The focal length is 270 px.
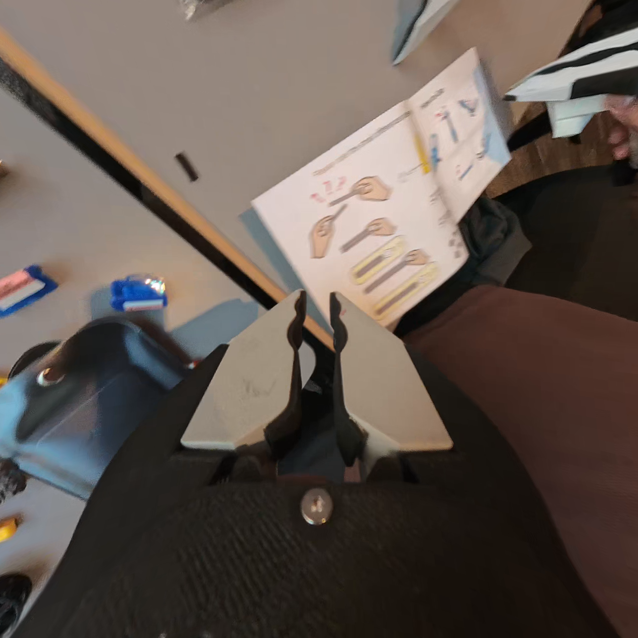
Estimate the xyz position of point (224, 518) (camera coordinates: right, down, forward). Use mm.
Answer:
(-17, 36, 48)

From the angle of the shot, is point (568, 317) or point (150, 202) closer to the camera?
point (150, 202)

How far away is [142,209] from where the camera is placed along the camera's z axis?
0.216 meters

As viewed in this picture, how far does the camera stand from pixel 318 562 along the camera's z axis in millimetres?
43

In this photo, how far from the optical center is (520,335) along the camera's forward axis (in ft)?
0.929

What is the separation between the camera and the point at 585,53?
247mm

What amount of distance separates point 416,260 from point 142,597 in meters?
0.236

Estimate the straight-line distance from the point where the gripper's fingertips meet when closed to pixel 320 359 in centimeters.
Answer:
23.9

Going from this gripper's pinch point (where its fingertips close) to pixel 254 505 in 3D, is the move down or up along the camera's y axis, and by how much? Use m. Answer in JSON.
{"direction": "down", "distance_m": 0.050}

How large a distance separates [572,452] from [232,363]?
24.9cm

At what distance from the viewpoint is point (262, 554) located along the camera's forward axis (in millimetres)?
44

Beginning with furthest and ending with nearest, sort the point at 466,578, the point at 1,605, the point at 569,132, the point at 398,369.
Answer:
the point at 569,132 > the point at 1,605 > the point at 398,369 > the point at 466,578

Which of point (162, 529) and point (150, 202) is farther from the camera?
point (150, 202)

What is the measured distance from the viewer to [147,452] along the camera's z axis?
62mm

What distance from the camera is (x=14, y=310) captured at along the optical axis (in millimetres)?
180

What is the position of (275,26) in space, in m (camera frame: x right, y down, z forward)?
(-0.030, -0.198, 0.181)

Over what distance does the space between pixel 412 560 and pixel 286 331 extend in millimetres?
72

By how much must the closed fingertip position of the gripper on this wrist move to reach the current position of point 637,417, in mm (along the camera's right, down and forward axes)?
(227, 85, 38)

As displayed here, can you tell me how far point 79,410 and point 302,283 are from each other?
18.6cm

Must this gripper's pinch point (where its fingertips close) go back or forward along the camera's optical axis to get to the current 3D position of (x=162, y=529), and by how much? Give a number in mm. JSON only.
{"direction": "back", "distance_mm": 106}

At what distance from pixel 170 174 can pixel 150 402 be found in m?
0.173

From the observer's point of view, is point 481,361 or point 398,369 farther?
point 481,361

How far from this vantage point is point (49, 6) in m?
0.126

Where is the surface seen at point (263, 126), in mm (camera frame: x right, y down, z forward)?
(-38, -131, 182)

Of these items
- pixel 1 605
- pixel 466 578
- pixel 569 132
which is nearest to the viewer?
pixel 466 578

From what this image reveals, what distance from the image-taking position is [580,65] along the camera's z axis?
250mm

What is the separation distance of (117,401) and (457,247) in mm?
309
